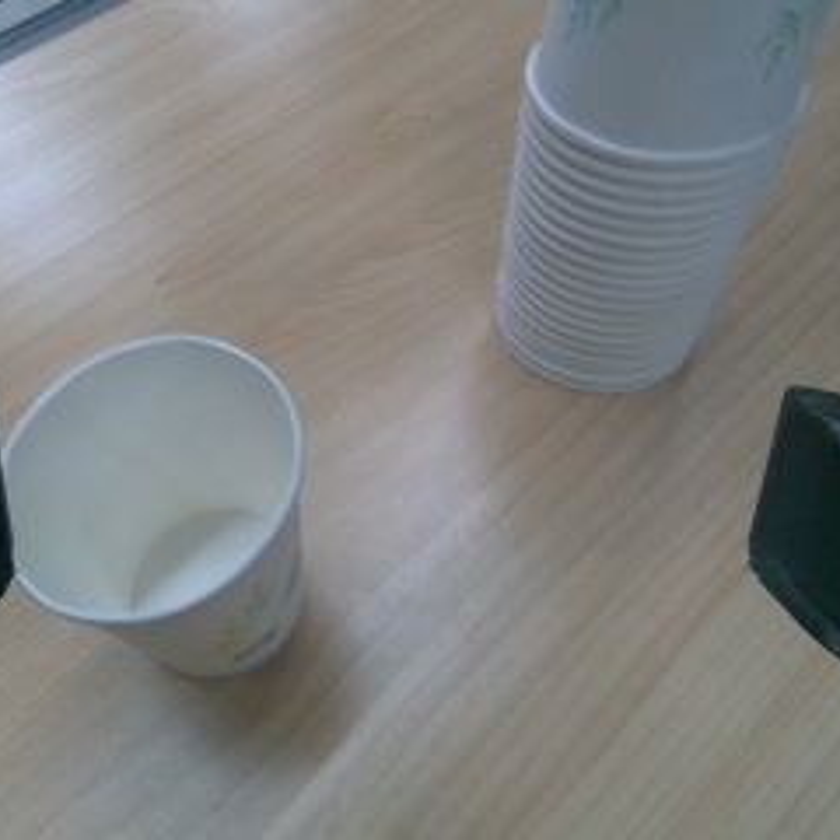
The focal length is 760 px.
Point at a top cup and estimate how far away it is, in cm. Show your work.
Position in the image: (673, 75)
Edges: (537, 75), (806, 75)
Span in the image = 806 − 537 = 269 px
Real span ≈ 6.3 cm
Distance from the camera = focal length × real span ÷ span in the image = 760 × 6.3 ÷ 269 = 17.8 cm
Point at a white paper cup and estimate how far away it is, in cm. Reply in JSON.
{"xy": [155, 446], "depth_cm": 21.9}
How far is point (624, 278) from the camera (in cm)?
22.1
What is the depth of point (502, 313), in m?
0.277
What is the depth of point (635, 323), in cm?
23.6
